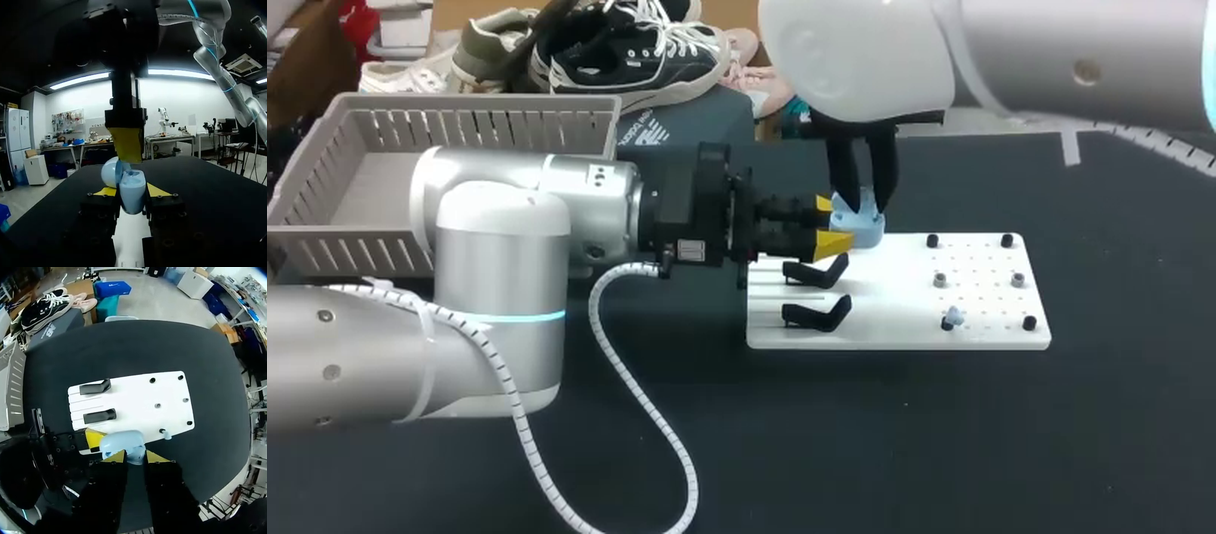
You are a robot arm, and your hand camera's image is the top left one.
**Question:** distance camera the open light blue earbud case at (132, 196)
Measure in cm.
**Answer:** 8.5 centimetres

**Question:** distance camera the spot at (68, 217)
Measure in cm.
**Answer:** 19.5 centimetres

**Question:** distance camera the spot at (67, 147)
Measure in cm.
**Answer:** 246.3 centimetres

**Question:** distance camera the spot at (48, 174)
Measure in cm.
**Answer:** 213.5 centimetres

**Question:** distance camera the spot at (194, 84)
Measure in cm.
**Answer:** 316.1 centimetres

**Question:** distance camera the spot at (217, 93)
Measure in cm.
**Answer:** 315.2 centimetres

